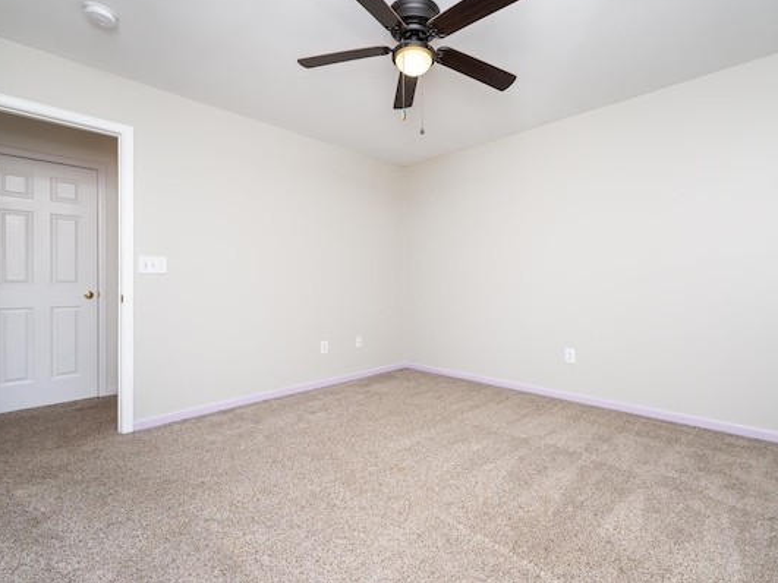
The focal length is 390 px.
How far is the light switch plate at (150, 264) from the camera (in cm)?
274.4
